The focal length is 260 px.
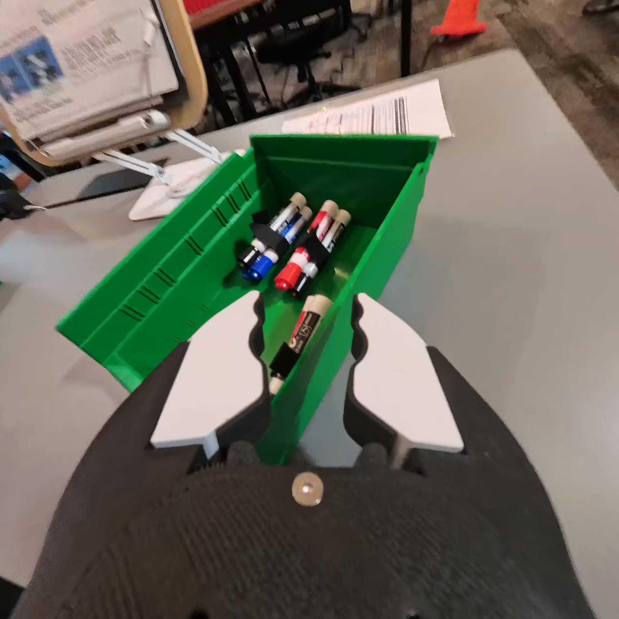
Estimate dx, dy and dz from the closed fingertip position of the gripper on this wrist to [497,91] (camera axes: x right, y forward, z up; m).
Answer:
(0.278, 0.238, 0.315)

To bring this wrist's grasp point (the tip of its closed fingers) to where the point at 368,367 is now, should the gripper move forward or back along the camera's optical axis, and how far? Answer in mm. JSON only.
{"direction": "back", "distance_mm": 62}

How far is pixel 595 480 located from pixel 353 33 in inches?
160.11

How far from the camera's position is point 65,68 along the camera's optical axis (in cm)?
31.0

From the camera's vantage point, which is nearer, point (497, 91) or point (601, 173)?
point (601, 173)

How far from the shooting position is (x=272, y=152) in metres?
0.303

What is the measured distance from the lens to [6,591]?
249 mm

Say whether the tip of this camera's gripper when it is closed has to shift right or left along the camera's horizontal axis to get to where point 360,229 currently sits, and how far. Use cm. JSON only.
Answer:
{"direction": "right", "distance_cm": 6.2}

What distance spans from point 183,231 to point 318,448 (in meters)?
0.246

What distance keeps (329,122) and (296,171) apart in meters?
0.260

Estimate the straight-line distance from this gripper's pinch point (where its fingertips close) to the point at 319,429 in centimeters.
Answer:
12.6

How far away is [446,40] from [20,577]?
10.903 ft

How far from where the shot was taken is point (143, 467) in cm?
5.7

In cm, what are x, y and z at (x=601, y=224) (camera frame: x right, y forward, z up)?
(26.4, 23.5, 7.6)

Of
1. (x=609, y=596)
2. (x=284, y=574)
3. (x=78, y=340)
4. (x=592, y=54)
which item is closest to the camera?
(x=284, y=574)

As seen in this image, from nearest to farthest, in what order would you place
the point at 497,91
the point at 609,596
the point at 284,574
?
the point at 284,574, the point at 609,596, the point at 497,91

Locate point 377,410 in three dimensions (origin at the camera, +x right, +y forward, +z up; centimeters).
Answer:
(1.8, 7.0, -2.7)

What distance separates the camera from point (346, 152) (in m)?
0.251

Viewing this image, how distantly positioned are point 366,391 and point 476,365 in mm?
174

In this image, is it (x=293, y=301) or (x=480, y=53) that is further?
(x=480, y=53)

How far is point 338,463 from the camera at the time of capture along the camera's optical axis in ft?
0.647

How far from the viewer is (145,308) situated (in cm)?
26.1

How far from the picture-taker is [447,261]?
25.9cm

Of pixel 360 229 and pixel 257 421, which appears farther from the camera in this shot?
pixel 360 229

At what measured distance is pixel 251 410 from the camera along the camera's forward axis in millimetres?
69

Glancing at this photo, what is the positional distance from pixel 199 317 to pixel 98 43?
0.322 m

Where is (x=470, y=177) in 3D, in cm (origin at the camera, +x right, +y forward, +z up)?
(19.2, 30.9, 15.8)
